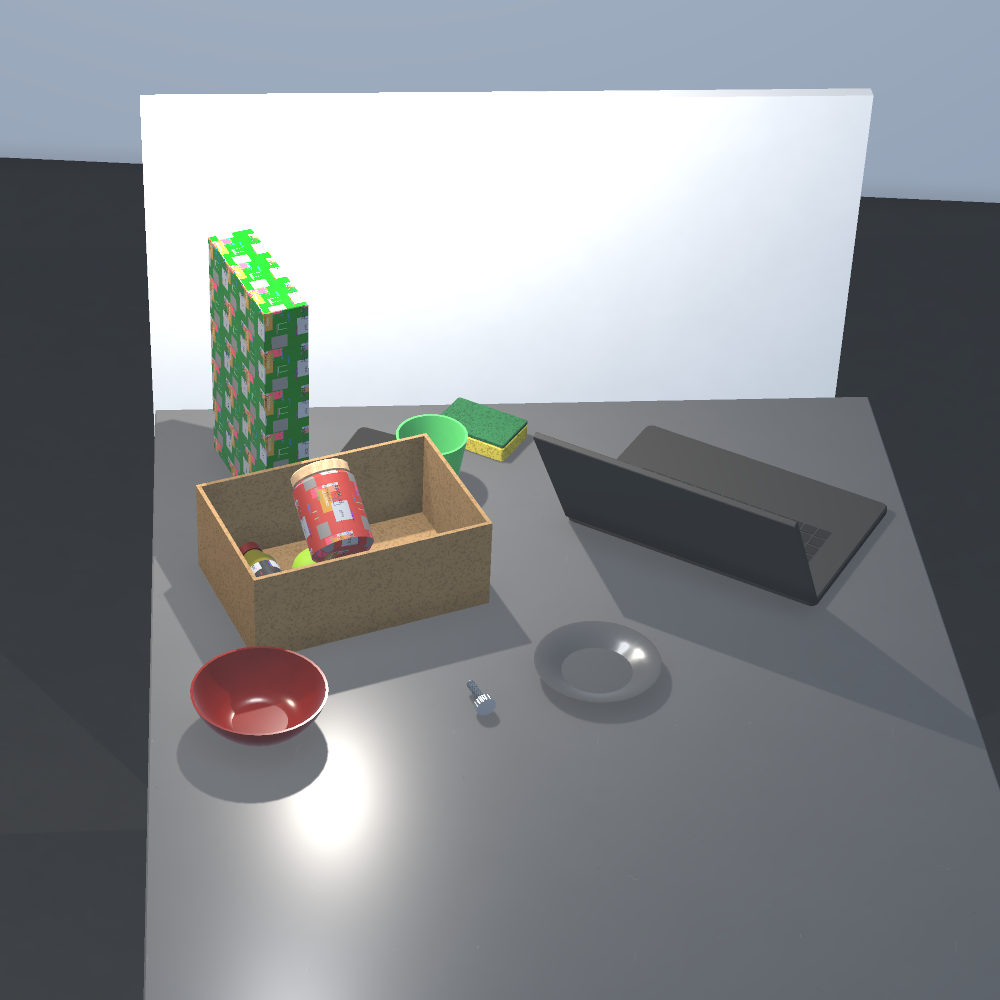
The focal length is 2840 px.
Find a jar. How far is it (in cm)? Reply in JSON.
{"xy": [330, 510], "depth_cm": 333.2}
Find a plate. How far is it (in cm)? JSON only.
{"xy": [597, 661], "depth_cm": 334.2}
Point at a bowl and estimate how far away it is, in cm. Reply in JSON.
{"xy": [259, 695], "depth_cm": 326.7}
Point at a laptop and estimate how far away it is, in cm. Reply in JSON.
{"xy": [712, 517], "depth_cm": 334.5}
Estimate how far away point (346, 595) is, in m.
3.327
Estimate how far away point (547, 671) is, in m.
3.309
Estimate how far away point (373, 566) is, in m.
3.319
